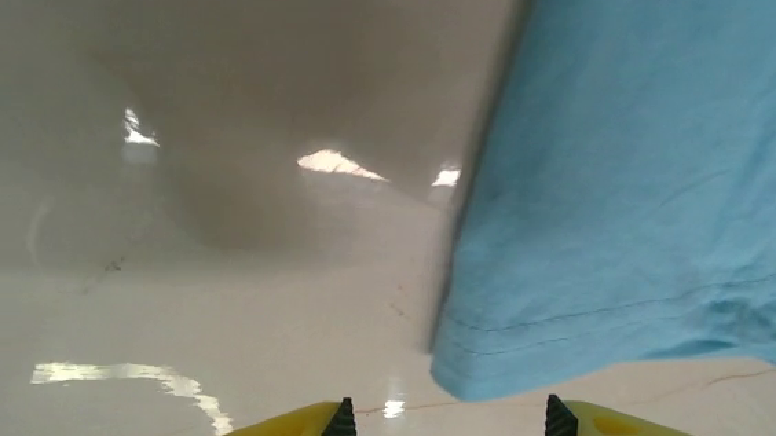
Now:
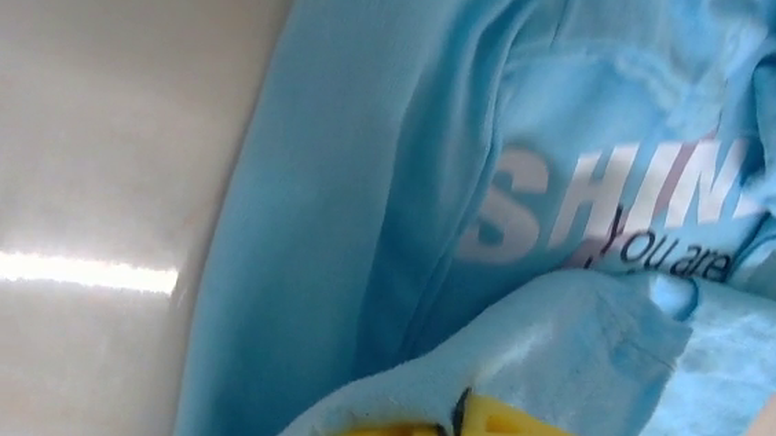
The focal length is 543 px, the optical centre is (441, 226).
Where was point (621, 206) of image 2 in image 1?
out of view
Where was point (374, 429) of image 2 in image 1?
on the gripper
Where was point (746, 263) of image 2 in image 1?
out of view
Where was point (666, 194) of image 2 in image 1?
out of view
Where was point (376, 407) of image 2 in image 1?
moved
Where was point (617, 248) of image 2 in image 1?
out of view
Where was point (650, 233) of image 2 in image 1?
out of view
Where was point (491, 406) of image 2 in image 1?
on the gripper
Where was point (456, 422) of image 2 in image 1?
on the gripper
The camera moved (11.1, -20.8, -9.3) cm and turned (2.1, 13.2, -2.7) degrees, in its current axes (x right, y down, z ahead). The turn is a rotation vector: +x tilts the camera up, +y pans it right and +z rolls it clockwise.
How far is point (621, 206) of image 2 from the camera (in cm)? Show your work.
In image 1: out of view, so can't triangulate
Depth by eye: about 16.8 cm
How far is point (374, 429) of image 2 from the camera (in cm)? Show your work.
In image 1: it moves with the camera, so can't triangulate
Depth by eye: about 7.9 cm
